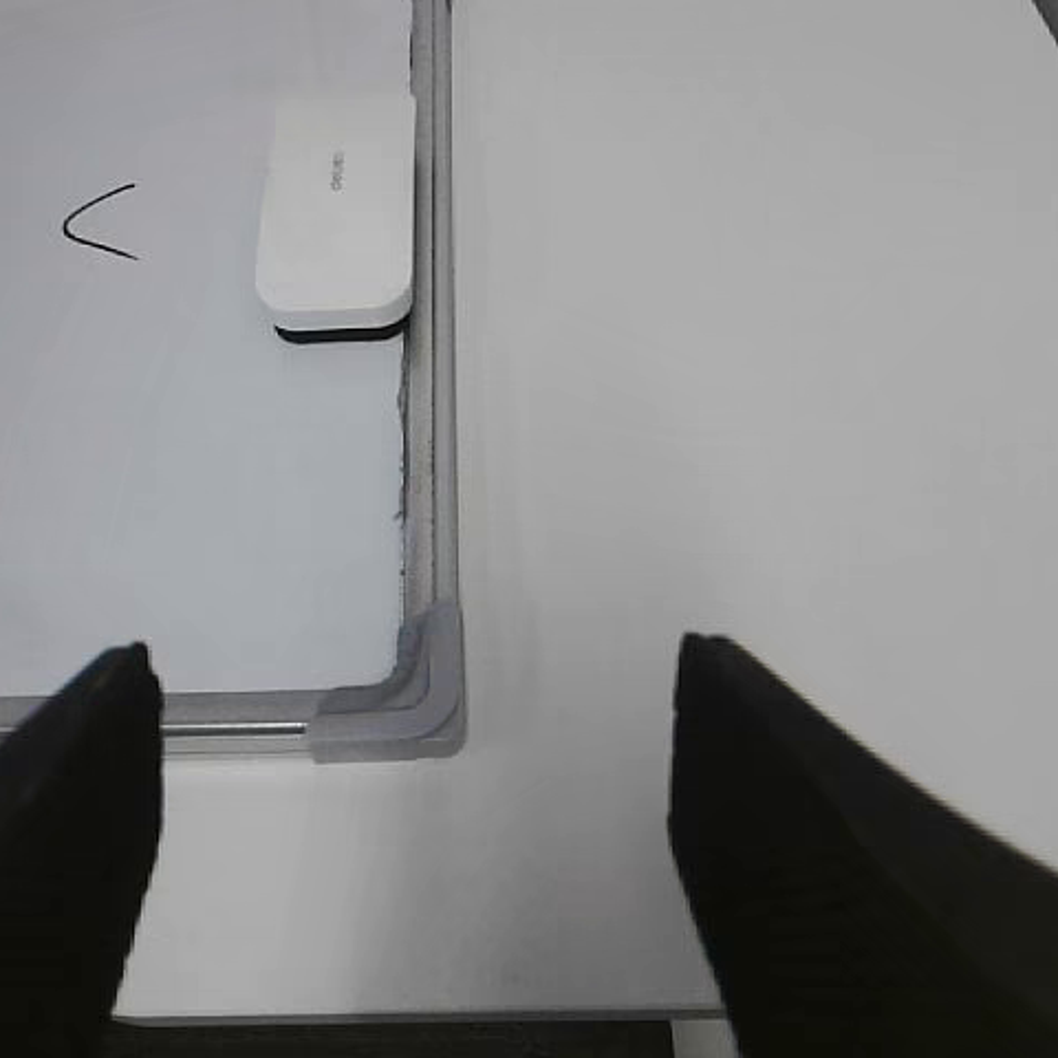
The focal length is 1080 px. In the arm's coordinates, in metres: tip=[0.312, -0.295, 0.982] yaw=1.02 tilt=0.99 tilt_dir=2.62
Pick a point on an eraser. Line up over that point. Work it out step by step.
Eraser: pixel (342, 214)
Where the gripper would land: (434, 969)
Error right in the image ~ -0.027 m
Error up in the image ~ 0.272 m
Image right, in the arm's axes = (cos(yaw), sin(yaw)) = (cos(1.02), sin(1.02)) = (0.523, 0.852)
Image up, in the arm's axes = (-sin(yaw), cos(yaw)) = (-0.852, 0.523)
Move = error right * image right + error up * image up = -0.027 * (0.523, 0.852) + 0.272 * (-0.852, 0.523) = (-0.246, 0.119) m
New position = tip + move = (0.312, -0.295) + (-0.246, 0.119) = (0.066, -0.176) m
Distance to move = sqrt((-0.246)**2 + 0.119**2) = 0.273 m
Lined up already (within 0.02 m)? 0.273 >= 0.02, so no
